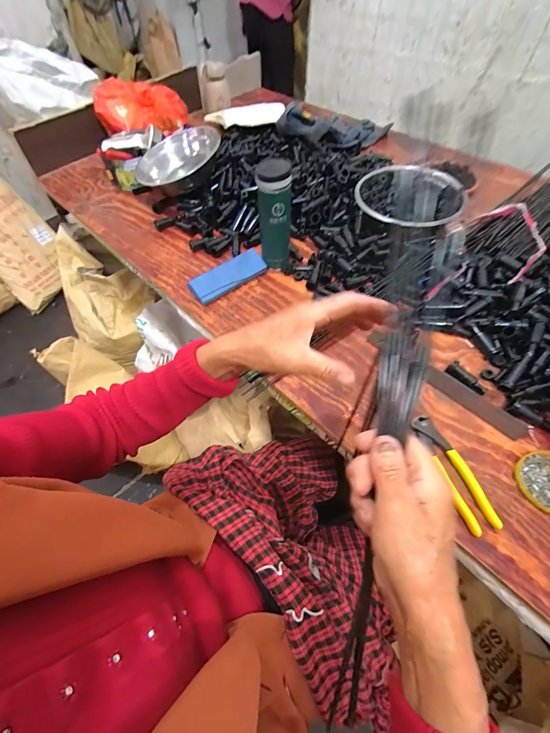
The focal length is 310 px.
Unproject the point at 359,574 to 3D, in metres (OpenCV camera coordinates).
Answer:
(0.138, 0.354, 0.489)

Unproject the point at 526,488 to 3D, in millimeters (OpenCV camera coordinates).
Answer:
(334, 170, 421)

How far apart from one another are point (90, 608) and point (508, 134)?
7.059ft

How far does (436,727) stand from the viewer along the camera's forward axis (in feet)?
0.545

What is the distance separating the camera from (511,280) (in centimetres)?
59.9

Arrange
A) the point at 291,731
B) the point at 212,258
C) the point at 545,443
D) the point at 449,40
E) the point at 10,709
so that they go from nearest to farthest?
the point at 10,709
the point at 291,731
the point at 545,443
the point at 212,258
the point at 449,40

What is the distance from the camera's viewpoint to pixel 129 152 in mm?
903

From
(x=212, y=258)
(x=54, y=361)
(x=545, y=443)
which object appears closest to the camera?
(x=545, y=443)

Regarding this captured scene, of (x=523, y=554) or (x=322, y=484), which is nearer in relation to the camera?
(x=523, y=554)

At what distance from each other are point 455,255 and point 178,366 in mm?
594

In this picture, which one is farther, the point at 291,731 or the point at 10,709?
the point at 291,731

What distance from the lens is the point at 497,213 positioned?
742 mm

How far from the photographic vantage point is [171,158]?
0.910 meters

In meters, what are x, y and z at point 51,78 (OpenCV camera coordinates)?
(-1.151, -1.435, 1.670)

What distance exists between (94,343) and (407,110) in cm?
190.1

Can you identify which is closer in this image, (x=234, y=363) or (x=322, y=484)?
(x=234, y=363)

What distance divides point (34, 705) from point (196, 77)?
152.0 centimetres

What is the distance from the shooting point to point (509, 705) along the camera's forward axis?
735 mm

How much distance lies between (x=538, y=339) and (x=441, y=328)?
0.449 ft

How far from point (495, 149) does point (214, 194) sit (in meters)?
1.541

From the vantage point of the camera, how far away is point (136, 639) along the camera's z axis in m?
0.179

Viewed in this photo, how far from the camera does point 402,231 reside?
0.686 metres

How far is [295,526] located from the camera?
554 mm
